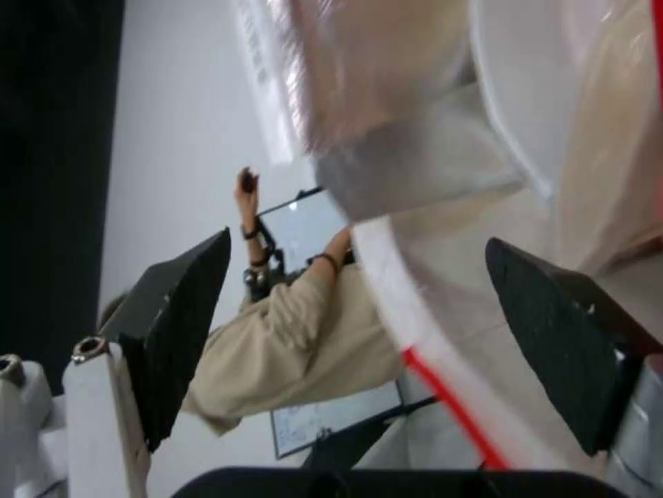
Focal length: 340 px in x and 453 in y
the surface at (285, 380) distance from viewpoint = 93 centimeters
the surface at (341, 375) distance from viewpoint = 97 centimeters
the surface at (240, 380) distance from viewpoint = 92 centimeters
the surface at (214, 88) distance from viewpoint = 376 centimeters
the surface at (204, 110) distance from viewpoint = 382 centimeters
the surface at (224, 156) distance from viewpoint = 369 centimeters
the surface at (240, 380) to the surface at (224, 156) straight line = 310 centimeters
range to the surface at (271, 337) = 91 centimeters
